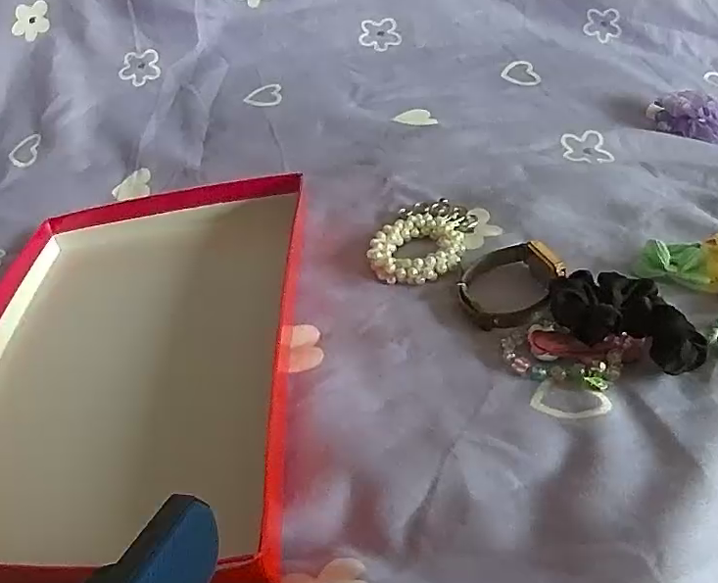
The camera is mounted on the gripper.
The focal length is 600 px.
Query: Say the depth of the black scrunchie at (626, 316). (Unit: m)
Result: I'd say 0.272 m.
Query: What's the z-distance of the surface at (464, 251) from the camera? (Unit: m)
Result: Maybe 0.362 m.
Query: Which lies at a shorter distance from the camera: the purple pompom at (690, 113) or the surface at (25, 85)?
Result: The purple pompom at (690, 113) is closer.
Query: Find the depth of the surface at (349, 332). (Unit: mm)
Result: 319 mm, roughly.
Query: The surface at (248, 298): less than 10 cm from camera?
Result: no
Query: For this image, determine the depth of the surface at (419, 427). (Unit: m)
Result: I'd estimate 0.258 m.
